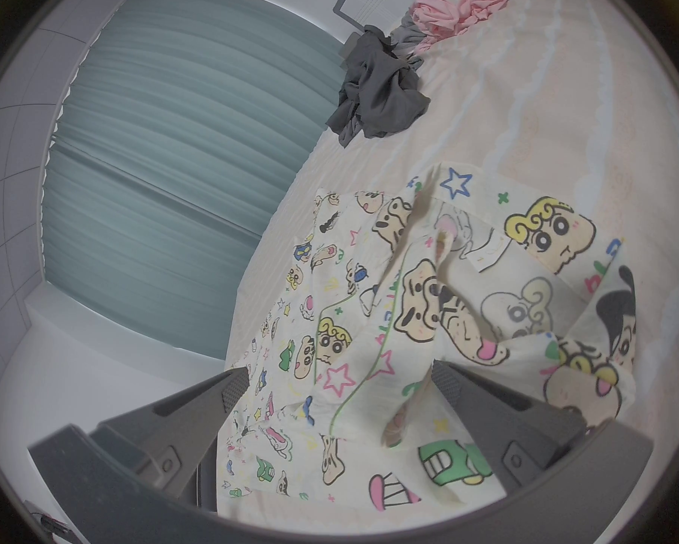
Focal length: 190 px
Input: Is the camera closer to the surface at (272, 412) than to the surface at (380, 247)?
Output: no
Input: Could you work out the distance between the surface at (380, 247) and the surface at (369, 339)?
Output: 3.0 in
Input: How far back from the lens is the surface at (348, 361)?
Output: 5.4 in
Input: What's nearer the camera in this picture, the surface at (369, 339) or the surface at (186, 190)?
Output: the surface at (369, 339)
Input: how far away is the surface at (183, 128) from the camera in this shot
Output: 36.4 in
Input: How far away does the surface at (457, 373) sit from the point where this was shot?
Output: 2.7 in
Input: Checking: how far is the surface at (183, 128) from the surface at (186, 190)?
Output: 18.1 in
